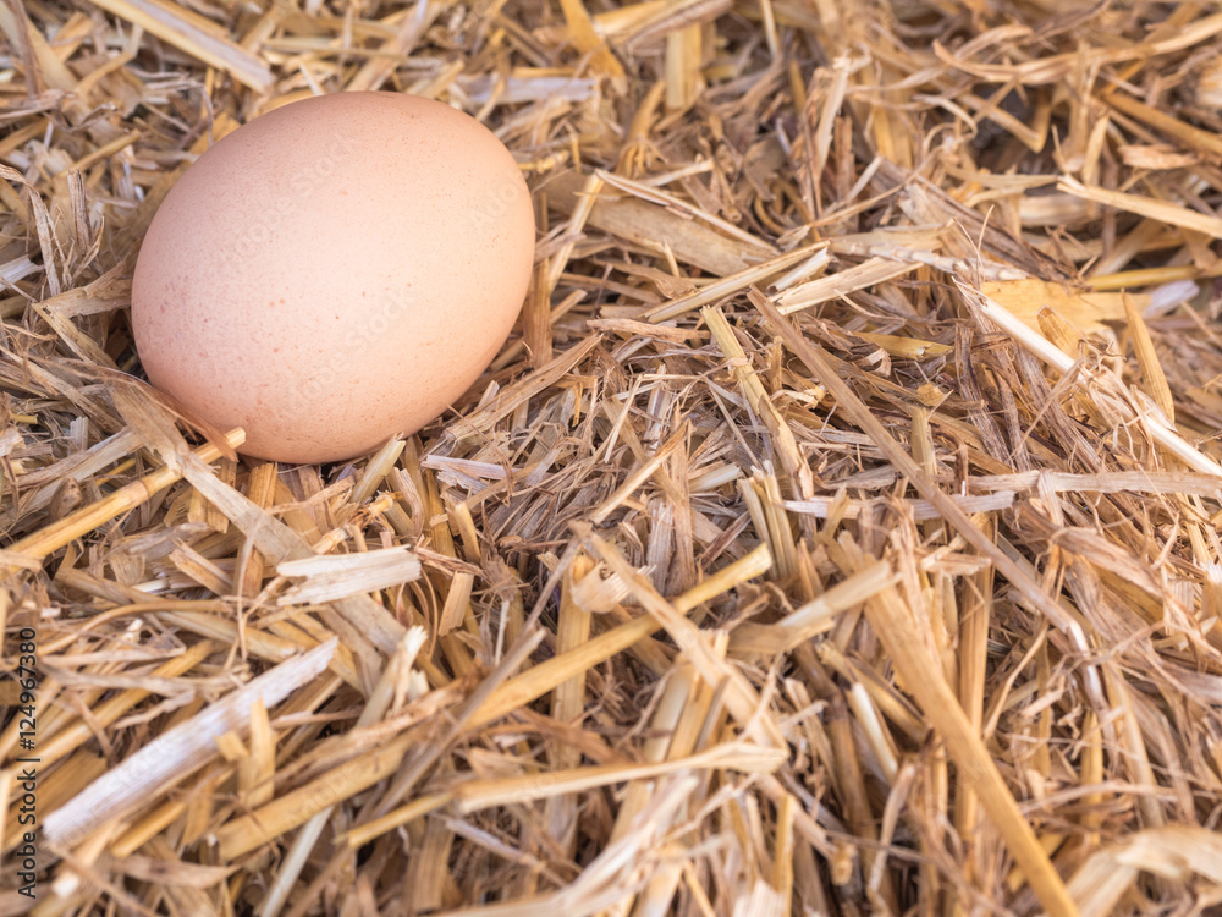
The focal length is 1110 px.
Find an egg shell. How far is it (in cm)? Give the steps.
Pixel: (334, 272)
Edge pixels: (150, 378), (517, 169)
Span in pixels = sqrt((517 - 150)**2 + (378 - 169)**2) = 422 px
Actual span ~ 5.9 cm
Depth = focal length * actual span / span in pixels = 1110 * 5.9 / 422 = 15.5 cm
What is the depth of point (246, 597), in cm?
14.6
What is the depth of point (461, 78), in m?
0.212
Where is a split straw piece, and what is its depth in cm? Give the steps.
Pixel: (485, 710)
Edge pixels: (221, 852), (769, 554)
Span in pixels = sqrt((769 - 221)**2 + (852 - 554)**2) = 624 px
Actual span ~ 7.5 cm
Depth = focal length * actual span / span in pixels = 1110 * 7.5 / 624 = 13.3 cm
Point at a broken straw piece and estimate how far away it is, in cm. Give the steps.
Pixel: (177, 750)
Edge pixels: (48, 840), (336, 642)
Span in pixels = sqrt((336 - 48)**2 + (840 - 642)**2) = 349 px
Actual span ~ 4.1 cm
Depth = focal length * actual span / span in pixels = 1110 * 4.1 / 349 = 13.0 cm
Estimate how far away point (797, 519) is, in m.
0.156
